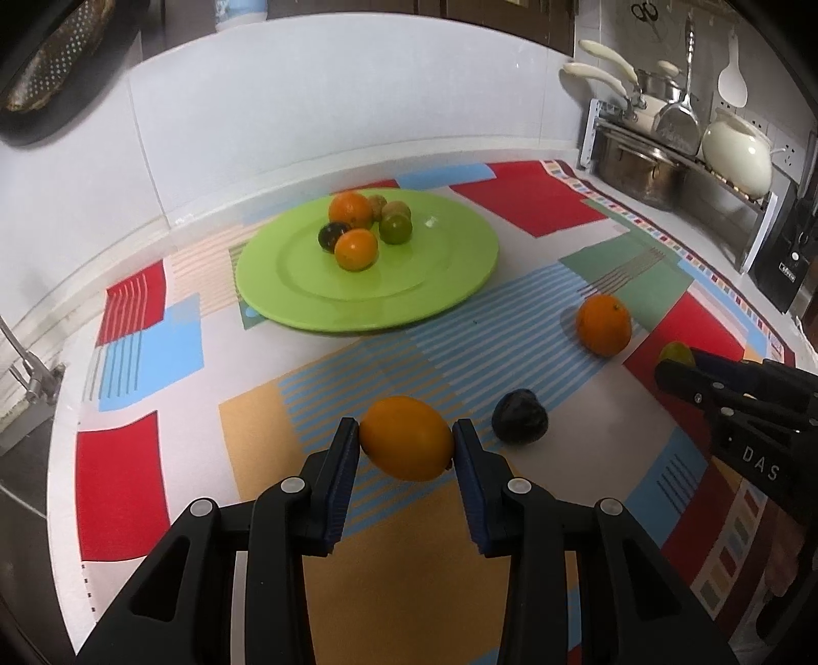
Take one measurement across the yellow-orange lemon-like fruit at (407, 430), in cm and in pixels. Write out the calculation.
True span ≈ 3.1 cm
Edges: (403, 481), (410, 397)
Apparent span = √((410 − 403)² + (481 − 397)²) = 84 px
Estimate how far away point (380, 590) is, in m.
0.104
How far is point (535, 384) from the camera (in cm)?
17.3
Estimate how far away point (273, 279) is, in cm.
22.6
